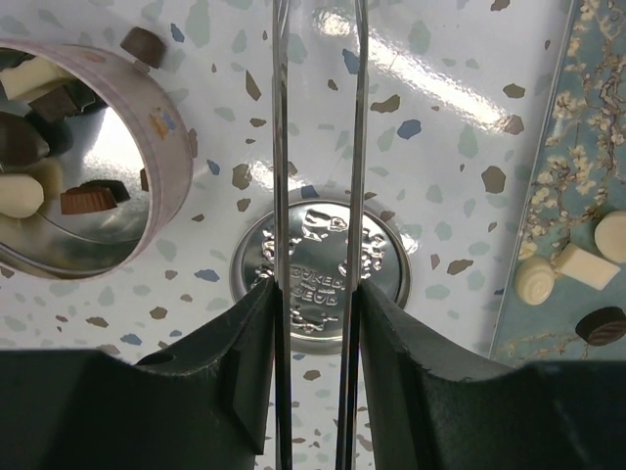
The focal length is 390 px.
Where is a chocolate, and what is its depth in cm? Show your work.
Pixel: (24, 138)
Opposite edges: (24, 117), (24, 166)
Apparent span = 166 - 117 = 49 px
Actual span ≈ 3.0 cm
Distance from the camera = focal length × actual span / apparent span = 390 × 3.0 / 49 = 23.9 cm
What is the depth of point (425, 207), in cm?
27.7
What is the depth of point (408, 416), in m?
0.07
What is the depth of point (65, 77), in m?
0.22
